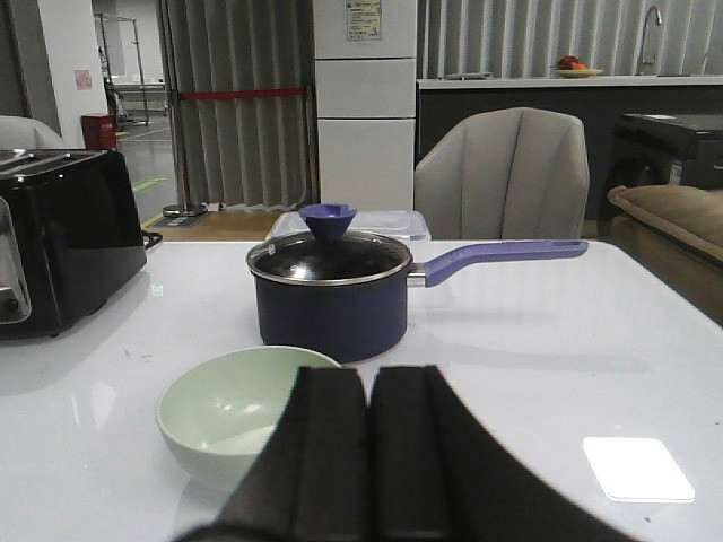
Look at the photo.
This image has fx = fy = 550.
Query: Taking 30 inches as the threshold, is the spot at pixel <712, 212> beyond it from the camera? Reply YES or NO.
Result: YES
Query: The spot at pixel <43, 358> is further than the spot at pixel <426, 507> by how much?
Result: about 19.3 inches
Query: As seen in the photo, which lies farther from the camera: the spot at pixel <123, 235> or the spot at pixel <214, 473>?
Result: the spot at pixel <123, 235>
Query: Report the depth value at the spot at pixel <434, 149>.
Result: about 65.5 inches
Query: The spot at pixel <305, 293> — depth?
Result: about 20.4 inches
